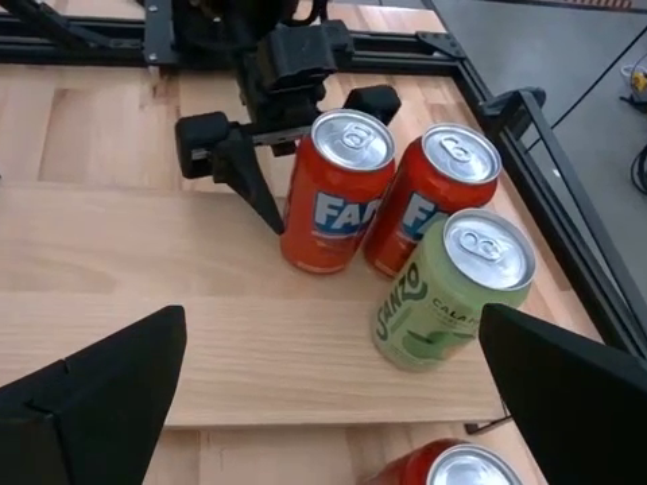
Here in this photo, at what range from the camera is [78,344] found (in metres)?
0.286

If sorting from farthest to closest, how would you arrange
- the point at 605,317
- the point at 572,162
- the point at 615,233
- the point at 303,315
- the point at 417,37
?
1. the point at 572,162
2. the point at 615,233
3. the point at 417,37
4. the point at 605,317
5. the point at 303,315

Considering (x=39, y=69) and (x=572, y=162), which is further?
(x=572, y=162)

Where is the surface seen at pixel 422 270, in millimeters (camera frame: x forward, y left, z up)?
(255, -56, -16)

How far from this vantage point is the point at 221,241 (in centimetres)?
35.9

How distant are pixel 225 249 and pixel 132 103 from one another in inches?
10.10

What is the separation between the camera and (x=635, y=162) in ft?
6.785

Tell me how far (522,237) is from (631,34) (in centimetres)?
351.2

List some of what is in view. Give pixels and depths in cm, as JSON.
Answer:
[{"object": "shelf board", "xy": [139, 297], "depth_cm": 31.5}]

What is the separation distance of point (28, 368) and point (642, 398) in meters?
0.319

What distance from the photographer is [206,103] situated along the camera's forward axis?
0.515 m

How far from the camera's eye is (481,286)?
23.6 centimetres

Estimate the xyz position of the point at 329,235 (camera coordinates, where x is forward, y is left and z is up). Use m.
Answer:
(0.306, -0.004, 0.005)

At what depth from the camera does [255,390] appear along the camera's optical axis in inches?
11.59

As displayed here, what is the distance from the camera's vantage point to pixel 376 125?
11.29 inches

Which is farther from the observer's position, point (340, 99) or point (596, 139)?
point (596, 139)

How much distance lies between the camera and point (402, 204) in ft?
1.002

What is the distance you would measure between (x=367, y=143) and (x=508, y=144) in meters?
0.357
